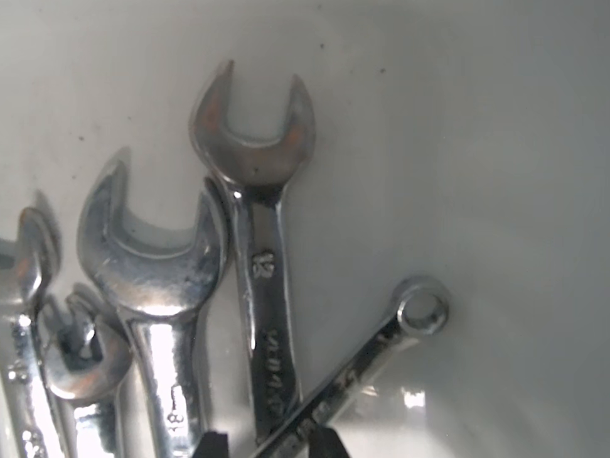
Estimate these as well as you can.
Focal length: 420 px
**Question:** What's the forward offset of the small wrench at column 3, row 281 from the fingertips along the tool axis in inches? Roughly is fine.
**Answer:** ~1 inch

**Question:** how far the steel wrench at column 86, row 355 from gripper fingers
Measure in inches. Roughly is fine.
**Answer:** ~2 inches

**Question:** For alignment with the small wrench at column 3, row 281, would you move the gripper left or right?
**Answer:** Left

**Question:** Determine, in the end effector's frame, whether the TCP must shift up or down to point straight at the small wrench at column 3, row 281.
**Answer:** Up

